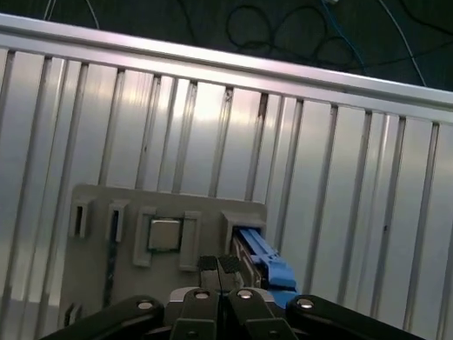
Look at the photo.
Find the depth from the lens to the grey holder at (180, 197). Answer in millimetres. About 367 millimetres.
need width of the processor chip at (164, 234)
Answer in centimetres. It measures about 3.2 centimetres.
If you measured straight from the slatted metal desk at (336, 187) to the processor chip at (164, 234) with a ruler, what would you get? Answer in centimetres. 19.6 centimetres or so.
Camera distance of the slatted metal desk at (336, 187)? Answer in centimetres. It's roughly 38.3 centimetres from the lens.
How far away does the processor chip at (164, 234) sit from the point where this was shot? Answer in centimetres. Around 35.6 centimetres.
